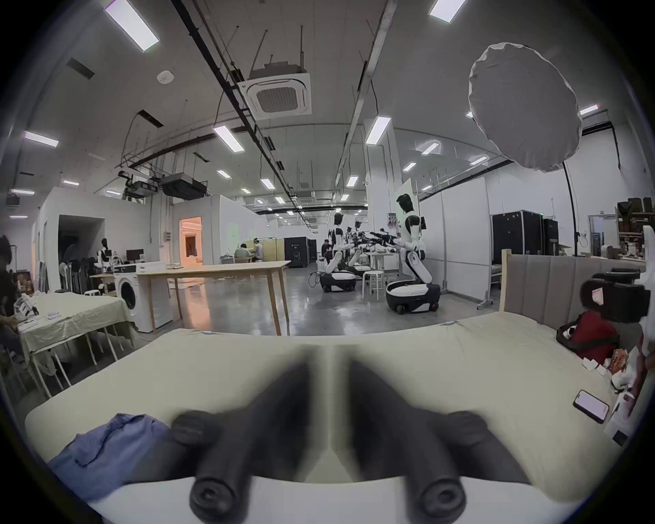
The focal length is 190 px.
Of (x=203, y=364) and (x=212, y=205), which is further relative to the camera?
(x=212, y=205)

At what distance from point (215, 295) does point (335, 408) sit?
165.49 inches

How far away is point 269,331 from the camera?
2.04m

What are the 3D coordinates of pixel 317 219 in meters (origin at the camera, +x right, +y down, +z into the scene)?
(-0.481, -1.942, 8.641)

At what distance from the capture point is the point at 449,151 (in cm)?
625.5

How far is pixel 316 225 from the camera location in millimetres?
8661

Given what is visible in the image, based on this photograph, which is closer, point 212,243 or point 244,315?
point 244,315

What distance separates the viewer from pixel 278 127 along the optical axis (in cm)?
547.0

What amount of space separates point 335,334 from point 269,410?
62.66 inches

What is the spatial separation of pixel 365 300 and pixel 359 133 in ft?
19.61

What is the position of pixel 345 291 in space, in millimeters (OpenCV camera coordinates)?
(346, 558, 3755)

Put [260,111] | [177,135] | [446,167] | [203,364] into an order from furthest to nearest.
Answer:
[446,167] → [177,135] → [260,111] → [203,364]

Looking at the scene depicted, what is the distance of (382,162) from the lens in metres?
5.53

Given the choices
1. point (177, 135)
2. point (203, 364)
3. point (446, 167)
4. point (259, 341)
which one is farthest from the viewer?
point (446, 167)

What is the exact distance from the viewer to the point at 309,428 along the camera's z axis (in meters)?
0.34

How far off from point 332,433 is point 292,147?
27.366 feet

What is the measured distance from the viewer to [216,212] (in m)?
6.06

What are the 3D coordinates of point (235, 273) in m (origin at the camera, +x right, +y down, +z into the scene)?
(-0.811, 0.098, 1.592)

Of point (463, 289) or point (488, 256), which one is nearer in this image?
point (488, 256)

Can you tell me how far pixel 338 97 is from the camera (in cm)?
417.9

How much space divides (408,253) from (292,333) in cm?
171.5

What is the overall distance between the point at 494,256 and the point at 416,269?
2666 millimetres

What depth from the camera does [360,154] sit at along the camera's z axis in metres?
6.93
